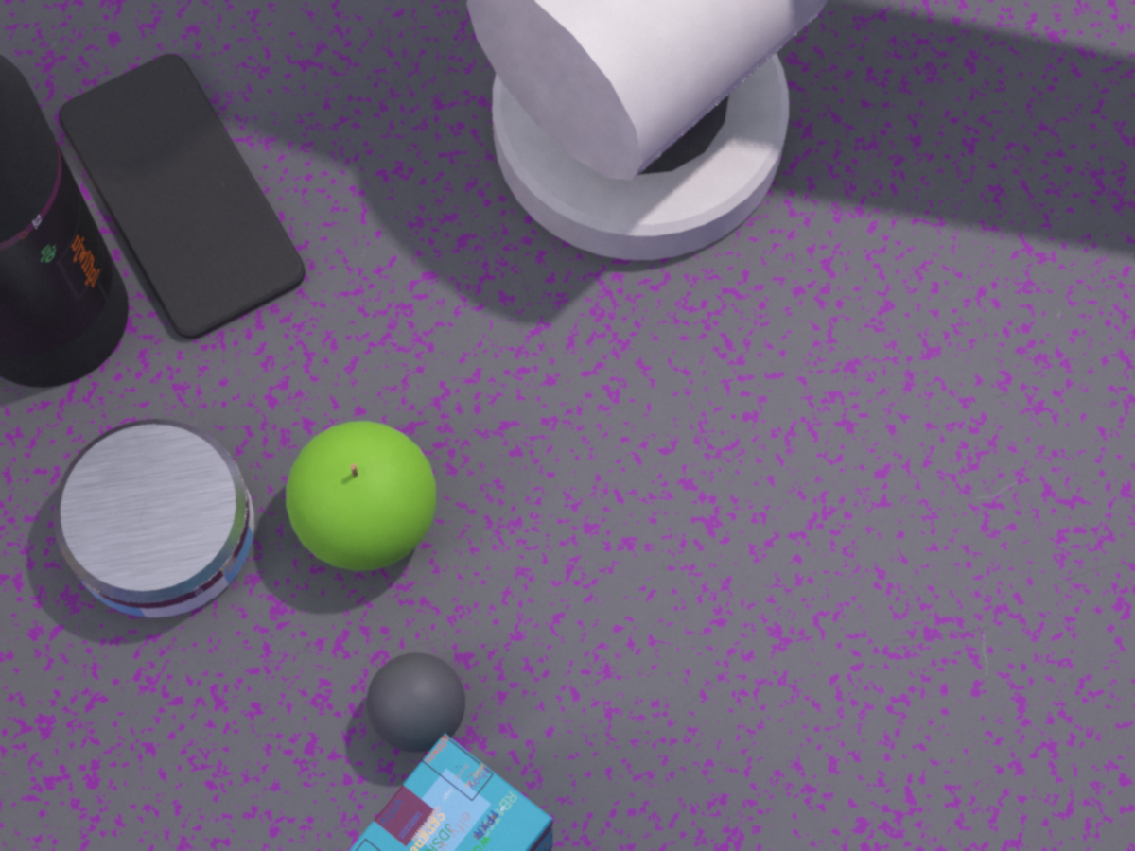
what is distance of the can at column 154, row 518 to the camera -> The depth is 36.0in.
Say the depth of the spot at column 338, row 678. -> 36.4in, roughly.
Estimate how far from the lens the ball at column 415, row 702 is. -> Roughly 34.6in from the viewpoint.
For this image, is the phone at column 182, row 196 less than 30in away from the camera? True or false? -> false
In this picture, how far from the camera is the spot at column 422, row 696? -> Roughly 34.6in.
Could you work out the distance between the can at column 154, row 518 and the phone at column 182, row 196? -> Straight line: 6.8in.
